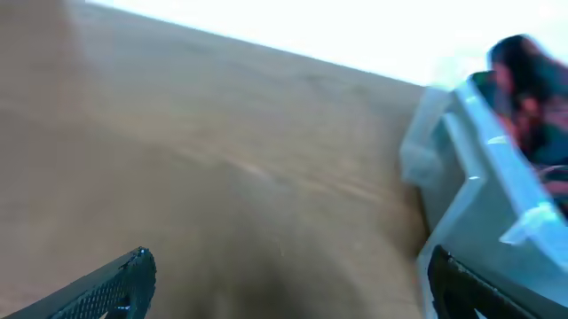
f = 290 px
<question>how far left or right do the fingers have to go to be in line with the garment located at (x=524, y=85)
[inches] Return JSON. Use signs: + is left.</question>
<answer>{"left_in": -7.6}</answer>
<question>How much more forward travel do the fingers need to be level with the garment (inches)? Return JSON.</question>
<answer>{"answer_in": 6.4}</answer>
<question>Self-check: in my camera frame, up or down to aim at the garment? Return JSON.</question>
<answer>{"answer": "up"}</answer>
